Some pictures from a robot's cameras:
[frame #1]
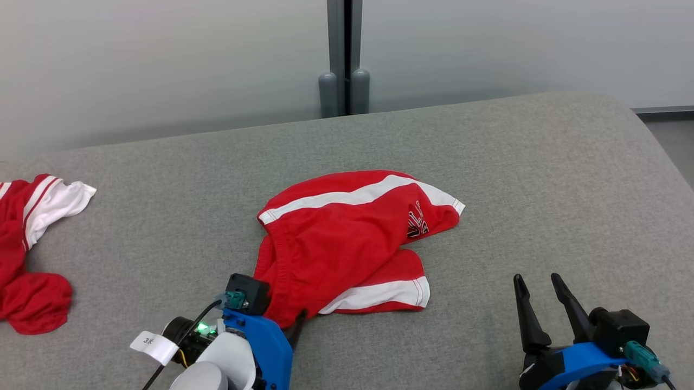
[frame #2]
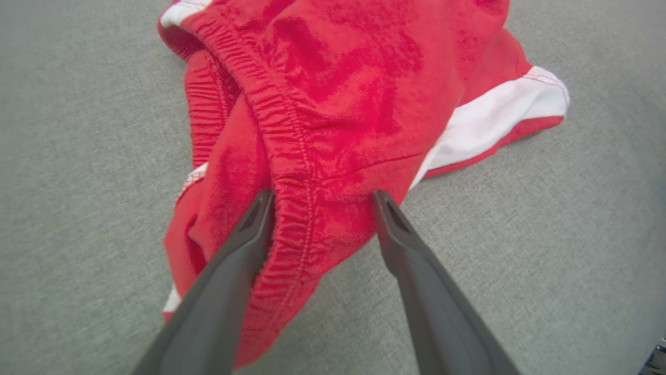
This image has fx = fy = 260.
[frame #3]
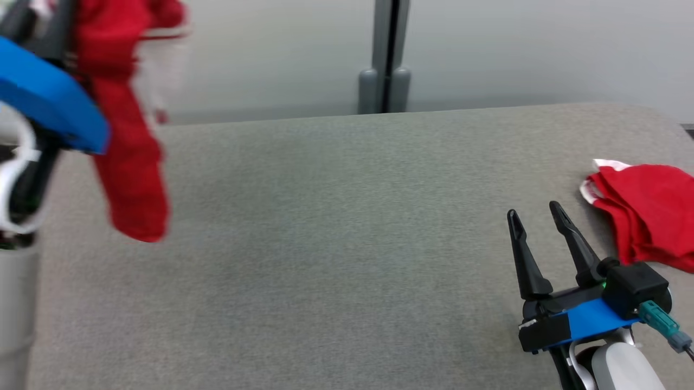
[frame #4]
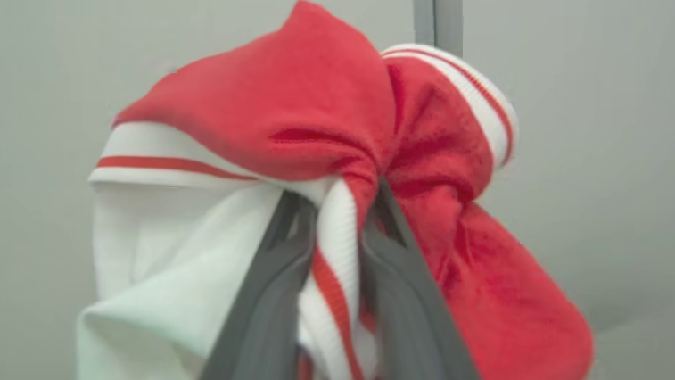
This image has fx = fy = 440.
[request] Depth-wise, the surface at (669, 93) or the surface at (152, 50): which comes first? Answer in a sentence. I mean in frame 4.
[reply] Looking at the surface at (669, 93) and the surface at (152, 50), the camera sits closer to the surface at (152, 50).
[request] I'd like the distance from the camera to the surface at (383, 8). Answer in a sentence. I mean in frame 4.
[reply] Relative to the camera, the surface at (383, 8) sits at a depth of 20.6 inches.
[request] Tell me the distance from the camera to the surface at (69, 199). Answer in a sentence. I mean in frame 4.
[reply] The surface at (69, 199) has a depth from the camera of 21.7 inches.
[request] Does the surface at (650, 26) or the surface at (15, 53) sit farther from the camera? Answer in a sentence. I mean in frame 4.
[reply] Between the surface at (650, 26) and the surface at (15, 53), the one lying at greater depth is the surface at (650, 26).
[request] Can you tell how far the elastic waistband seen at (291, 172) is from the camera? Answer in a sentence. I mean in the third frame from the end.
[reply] The distance from the camera to the elastic waistband seen at (291, 172) is 4.0 inches.
